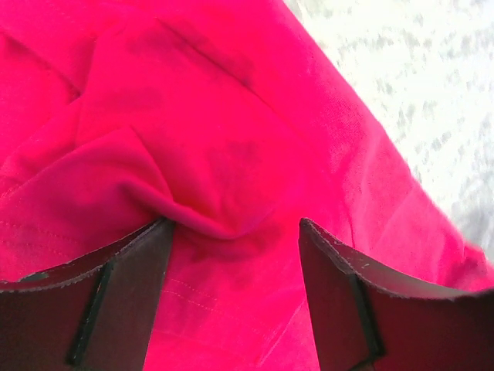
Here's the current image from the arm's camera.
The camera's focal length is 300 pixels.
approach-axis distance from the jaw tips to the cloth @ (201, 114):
3.9 centimeters
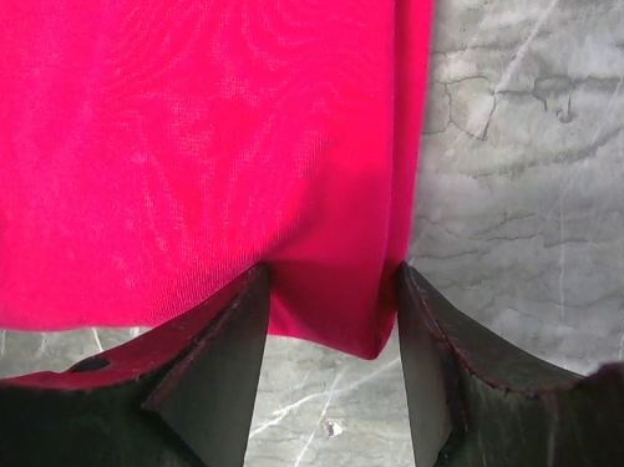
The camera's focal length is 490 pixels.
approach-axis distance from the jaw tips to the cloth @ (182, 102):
3.0 centimeters
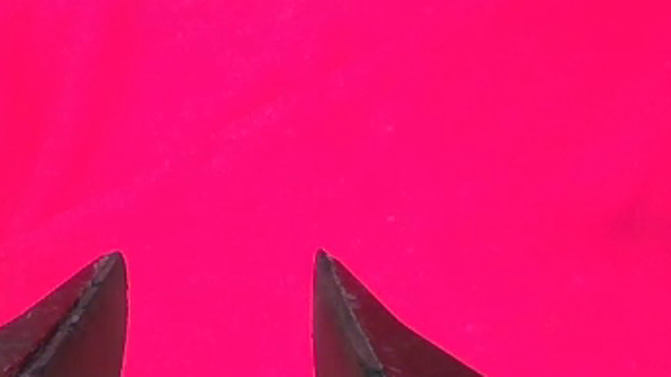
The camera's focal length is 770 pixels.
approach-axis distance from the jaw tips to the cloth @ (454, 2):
10.7 centimeters
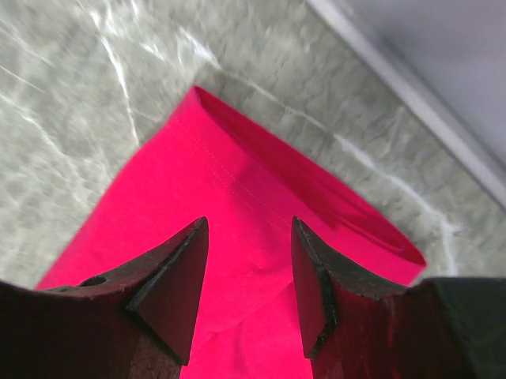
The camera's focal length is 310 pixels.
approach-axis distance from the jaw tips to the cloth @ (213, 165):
4.3 centimeters
